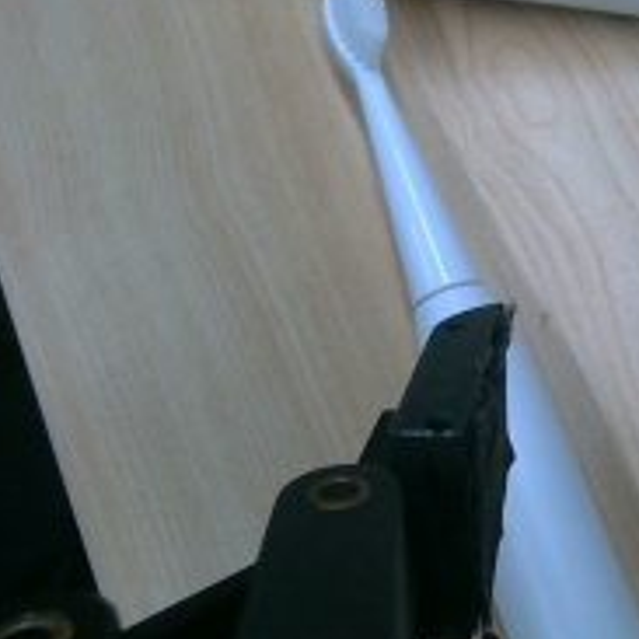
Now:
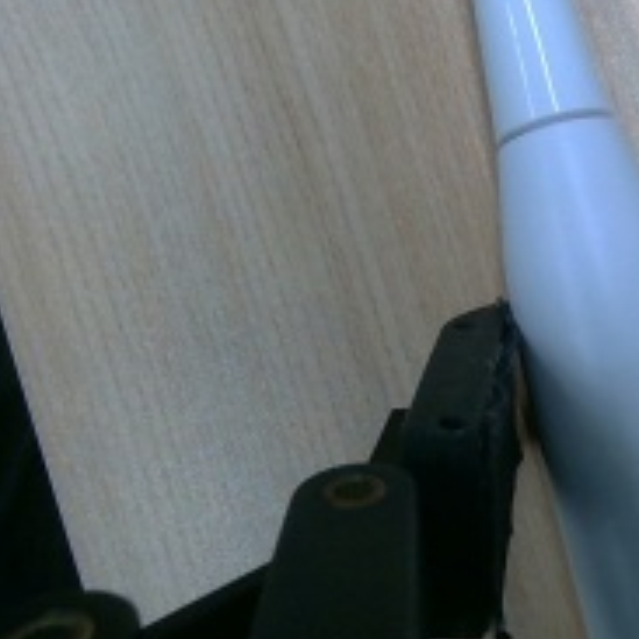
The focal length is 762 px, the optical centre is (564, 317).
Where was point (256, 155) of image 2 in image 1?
[240, 346]
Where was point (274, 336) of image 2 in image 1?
[259, 466]
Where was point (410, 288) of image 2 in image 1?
[350, 419]
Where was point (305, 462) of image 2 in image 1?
hidden
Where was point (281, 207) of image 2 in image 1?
[259, 378]
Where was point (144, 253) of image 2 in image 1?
[166, 421]
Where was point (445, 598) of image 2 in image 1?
on the gripper
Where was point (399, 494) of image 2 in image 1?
on the gripper
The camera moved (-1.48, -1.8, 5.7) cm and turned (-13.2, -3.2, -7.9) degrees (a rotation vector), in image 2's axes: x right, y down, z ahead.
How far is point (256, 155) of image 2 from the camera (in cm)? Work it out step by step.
In image 1: (240, 346)
Lens distortion: small
Corrected for the turn = (240, 346) rotated by (13.2, 3.2, 7.9) degrees = (293, 128)
Shift in x = 293 − 256 = 37 px
Pixels from centre = 293 − 564 = -271 px
Depth = (focal length × move right − pixels from centre × move ahead) ÷ shift = (762 × (-1.48) − (-271) × 5.7) ÷ 37 = (-1127.76 − (-1544.7)) ÷ 37 = 416.94 ÷ 37 = 11.3 cm
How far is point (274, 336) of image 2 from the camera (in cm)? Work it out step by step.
In image 1: (259, 466)
Lens distortion: small
Corrected for the turn = (259, 466) rotated by (13.2, 3.2, 7.9) degrees = (306, 249)
Shift in y = 249 − 336 = -87 px
Pixels from centre = 249 − 317 = -68 px
Depth = (focal length × move down − pixels from centre × move ahead) ÷ shift = (762 × (-1.8) − (-68) × 5.7) ÷ (-87) = (-1371.6 − (-387.6)) ÷ (-87) = -984 ÷ (-87) = 11.3 cm
